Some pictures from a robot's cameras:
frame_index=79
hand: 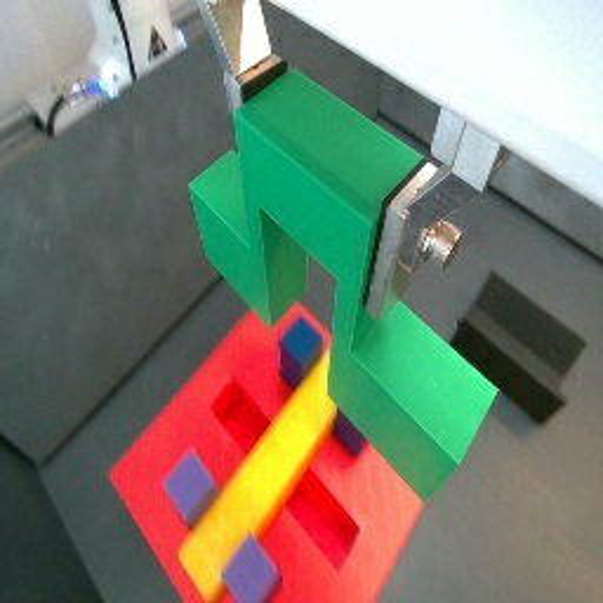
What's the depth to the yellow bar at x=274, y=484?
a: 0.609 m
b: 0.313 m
b
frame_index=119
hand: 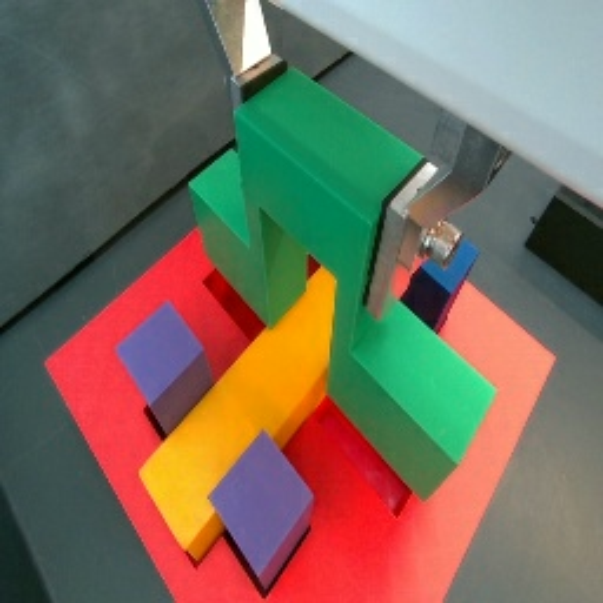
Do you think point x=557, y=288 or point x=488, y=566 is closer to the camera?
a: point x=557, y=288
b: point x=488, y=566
b
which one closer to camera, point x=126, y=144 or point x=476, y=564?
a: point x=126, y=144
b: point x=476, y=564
b
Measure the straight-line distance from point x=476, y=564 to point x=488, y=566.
0.007 m
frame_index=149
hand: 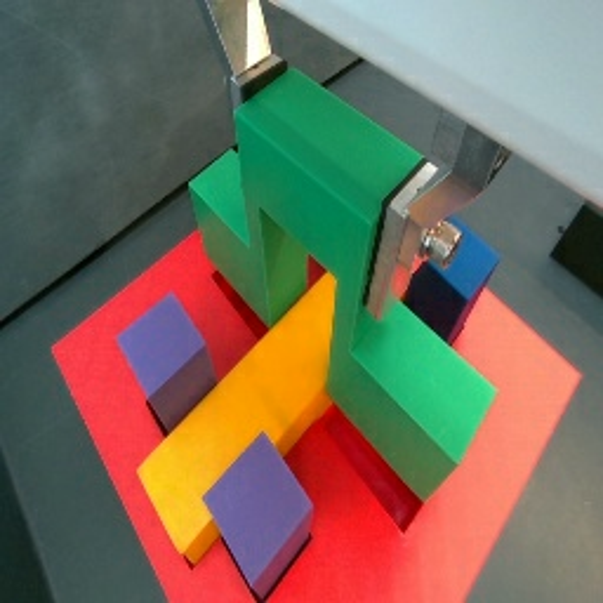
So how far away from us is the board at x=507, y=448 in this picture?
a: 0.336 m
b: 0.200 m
b
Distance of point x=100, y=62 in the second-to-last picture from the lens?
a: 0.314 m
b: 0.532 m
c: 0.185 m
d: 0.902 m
a
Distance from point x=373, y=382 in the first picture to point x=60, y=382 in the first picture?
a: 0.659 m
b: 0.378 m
b
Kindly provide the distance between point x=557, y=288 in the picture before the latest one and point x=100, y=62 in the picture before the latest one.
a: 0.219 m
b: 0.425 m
b
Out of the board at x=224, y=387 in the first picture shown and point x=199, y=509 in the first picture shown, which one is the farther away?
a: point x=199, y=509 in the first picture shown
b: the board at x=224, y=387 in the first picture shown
b
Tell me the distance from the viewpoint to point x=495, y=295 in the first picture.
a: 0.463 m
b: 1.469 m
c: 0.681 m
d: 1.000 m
a
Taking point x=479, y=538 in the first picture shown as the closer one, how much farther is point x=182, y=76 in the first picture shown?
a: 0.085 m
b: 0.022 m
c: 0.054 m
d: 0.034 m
a
